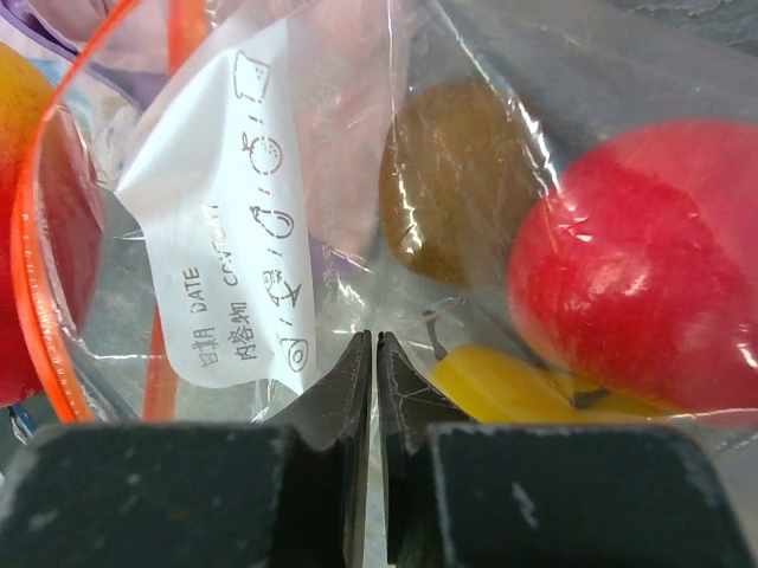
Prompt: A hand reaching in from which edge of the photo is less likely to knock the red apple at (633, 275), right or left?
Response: Left

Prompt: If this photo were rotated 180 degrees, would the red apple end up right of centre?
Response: No

